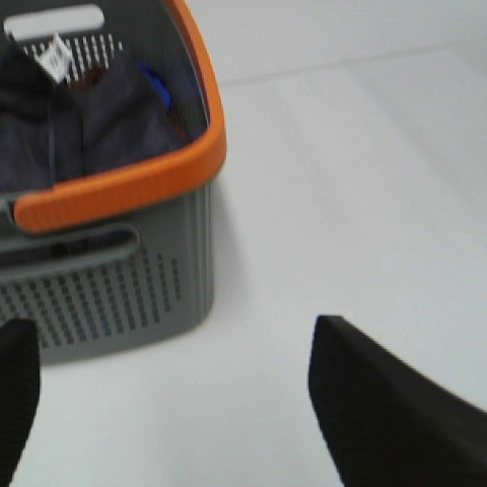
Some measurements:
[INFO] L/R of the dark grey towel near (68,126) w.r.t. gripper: left
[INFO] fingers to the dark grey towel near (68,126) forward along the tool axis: 0.419m
